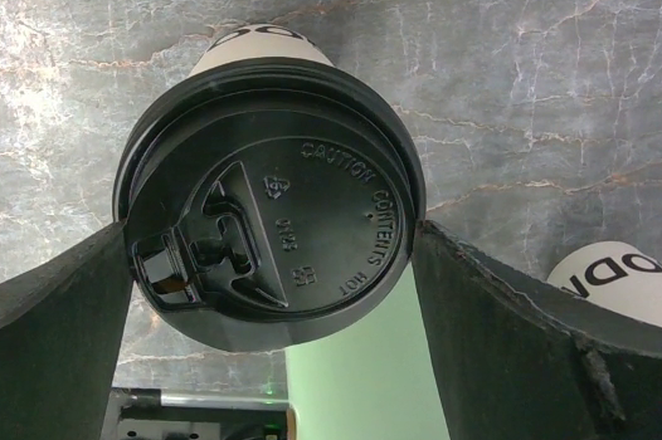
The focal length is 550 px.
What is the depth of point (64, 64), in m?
0.242
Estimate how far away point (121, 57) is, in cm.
24.1
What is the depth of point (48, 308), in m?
0.092
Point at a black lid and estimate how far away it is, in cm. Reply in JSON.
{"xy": [271, 189], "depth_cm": 13.7}
